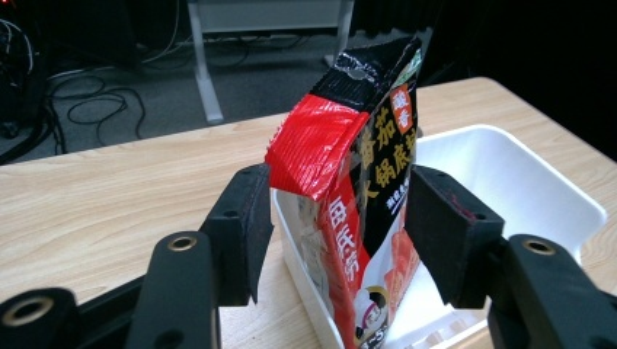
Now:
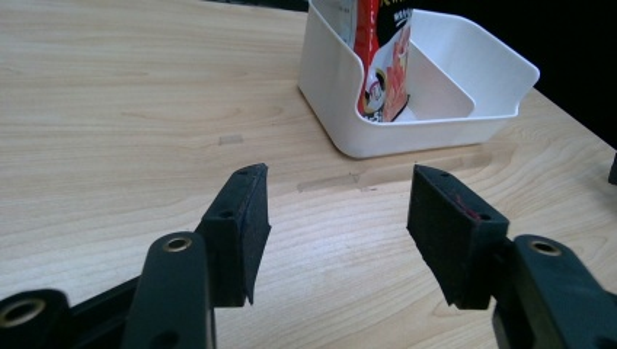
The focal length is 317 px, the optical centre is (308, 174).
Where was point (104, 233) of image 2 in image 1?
out of view
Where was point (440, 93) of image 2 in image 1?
hidden
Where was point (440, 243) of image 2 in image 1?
on the gripper
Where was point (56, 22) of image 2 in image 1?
[9, 231]
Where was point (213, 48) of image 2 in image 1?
[186, 214]
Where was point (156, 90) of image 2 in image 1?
hidden
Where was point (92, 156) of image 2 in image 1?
out of view
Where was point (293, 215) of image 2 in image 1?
out of view
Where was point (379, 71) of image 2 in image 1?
[373, 290]
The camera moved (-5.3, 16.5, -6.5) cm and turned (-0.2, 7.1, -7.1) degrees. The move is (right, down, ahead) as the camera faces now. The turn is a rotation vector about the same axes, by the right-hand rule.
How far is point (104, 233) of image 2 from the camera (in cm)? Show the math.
Match in image 1: out of view, so can't triangulate
Depth: about 19.0 cm
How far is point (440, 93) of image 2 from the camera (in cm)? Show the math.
Match in image 1: hidden, so can't triangulate
Depth: about 33.9 cm
